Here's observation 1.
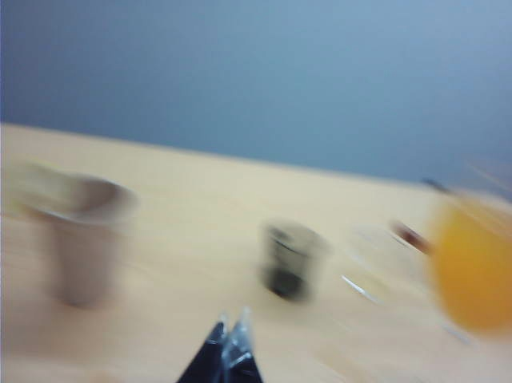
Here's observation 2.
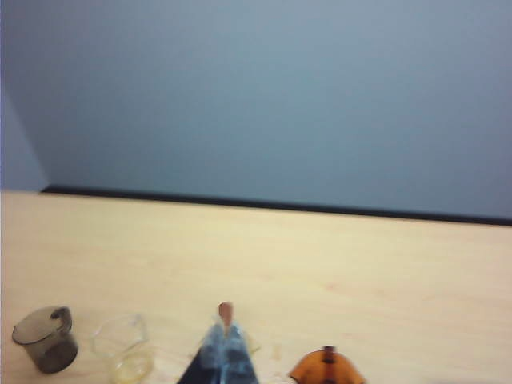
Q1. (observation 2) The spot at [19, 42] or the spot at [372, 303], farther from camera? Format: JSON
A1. {"result": "spot at [19, 42]"}

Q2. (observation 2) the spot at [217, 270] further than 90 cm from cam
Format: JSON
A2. {"result": false}

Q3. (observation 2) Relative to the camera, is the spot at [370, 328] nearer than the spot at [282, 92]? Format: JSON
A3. {"result": true}

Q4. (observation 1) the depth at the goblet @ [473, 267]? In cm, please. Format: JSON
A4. {"result_cm": 21.3}

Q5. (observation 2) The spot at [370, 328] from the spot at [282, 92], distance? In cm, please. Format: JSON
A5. {"result_cm": 82.1}

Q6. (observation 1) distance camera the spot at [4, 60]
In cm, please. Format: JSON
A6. {"result_cm": 62.0}

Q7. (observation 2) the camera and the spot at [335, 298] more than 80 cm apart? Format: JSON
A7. {"result": false}

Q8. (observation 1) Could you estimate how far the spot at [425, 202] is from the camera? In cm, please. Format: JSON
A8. {"result_cm": 76.0}

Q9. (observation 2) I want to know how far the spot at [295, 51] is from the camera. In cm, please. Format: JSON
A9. {"result_cm": 104.1}

